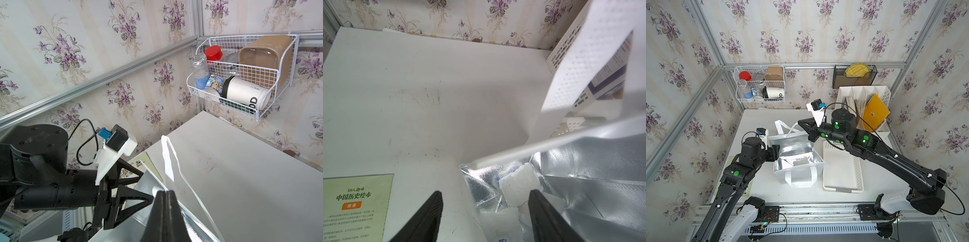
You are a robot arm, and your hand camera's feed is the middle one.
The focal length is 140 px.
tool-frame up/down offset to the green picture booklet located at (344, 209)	Down 16.7 centimeters.
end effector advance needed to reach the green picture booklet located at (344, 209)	9.2 centimeters.
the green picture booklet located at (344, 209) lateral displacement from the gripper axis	Left 26.6 centimeters.
